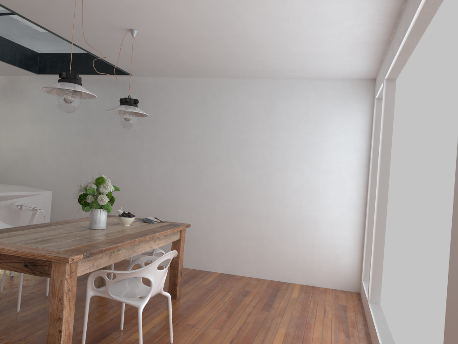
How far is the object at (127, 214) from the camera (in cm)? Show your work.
Opposite edges: (118, 214), (135, 216)
Physical size ≈ 15.0 cm
Size in the image = √((135 - 118)² + (216 - 214)²) = 17 px
Focal length ≈ 400 px
Depth = focal length · physical size / size in the image = 400 · 15.0 / 17 = 352.9 cm
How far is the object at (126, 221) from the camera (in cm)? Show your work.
Opposite edges: (118, 217), (134, 218)
Physical size ≈ 14.7 cm
Size in the image = √((134 - 118)² + (218 - 217)²) = 16 px
Depth = focal length · physical size / size in the image = 400 · 14.7 / 16 = 367.5 cm
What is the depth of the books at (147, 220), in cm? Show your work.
Opposite edges: (134, 220), (161, 220)
Physical size ≈ 27.1 cm
Size in the image = 161 - 134 = 27 px
Depth = focal length · physical size / size in the image = 400 · 27.1 / 27 = 401.5 cm
